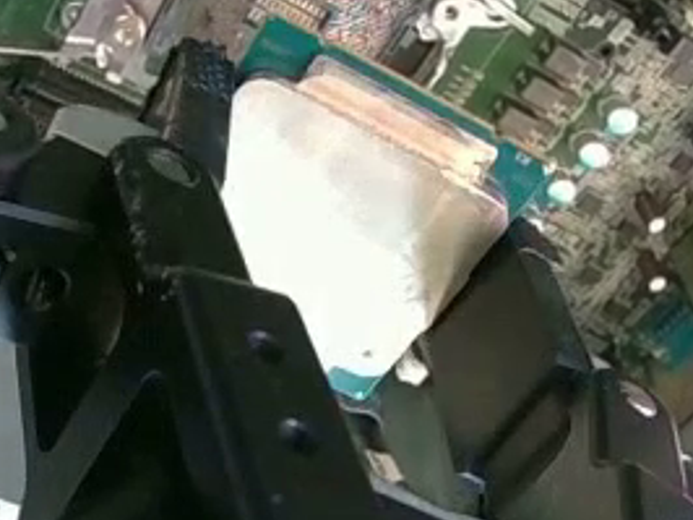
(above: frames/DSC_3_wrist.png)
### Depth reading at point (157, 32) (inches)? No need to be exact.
10

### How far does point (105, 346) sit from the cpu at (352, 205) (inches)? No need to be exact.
2

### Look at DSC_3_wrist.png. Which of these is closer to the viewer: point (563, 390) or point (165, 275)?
point (165, 275)

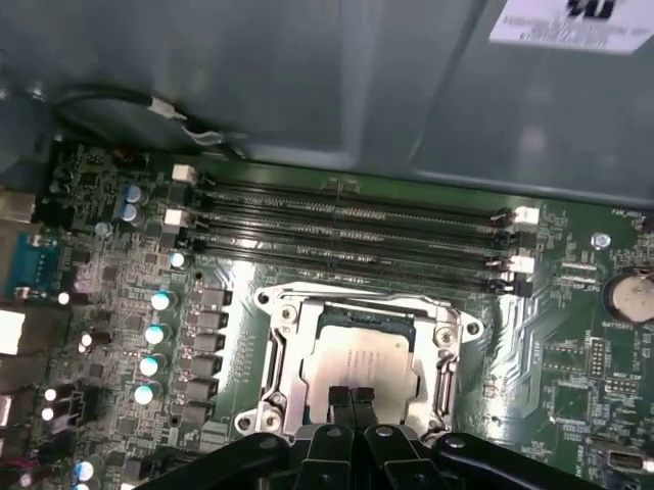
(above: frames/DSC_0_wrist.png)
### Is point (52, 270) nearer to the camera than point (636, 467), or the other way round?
point (636, 467)

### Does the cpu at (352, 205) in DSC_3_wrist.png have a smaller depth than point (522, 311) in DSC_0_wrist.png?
Yes

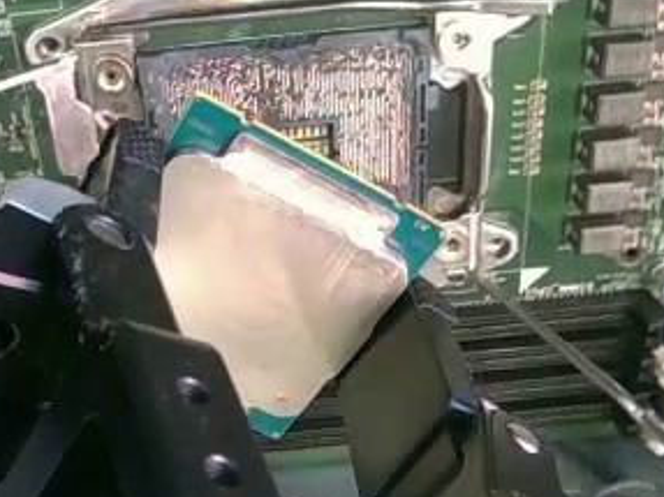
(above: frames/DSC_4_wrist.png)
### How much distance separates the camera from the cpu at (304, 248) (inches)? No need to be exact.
6

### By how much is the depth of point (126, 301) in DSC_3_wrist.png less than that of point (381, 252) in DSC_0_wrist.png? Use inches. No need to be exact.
3

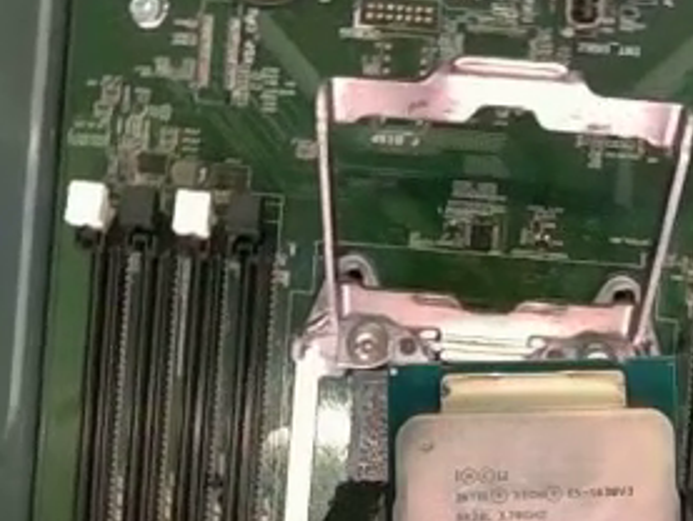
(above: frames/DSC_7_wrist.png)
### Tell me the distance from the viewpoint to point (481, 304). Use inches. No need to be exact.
8

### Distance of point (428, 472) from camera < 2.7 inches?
No

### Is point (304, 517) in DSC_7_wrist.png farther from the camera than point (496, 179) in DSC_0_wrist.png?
Yes

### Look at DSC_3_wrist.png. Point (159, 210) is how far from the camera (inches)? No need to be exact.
4

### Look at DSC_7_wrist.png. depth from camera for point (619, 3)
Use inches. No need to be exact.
8

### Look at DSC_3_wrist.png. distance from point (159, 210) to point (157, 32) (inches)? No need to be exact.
7

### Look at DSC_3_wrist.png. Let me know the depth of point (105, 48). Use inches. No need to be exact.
10

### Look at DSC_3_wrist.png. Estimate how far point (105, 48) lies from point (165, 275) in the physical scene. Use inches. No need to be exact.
8

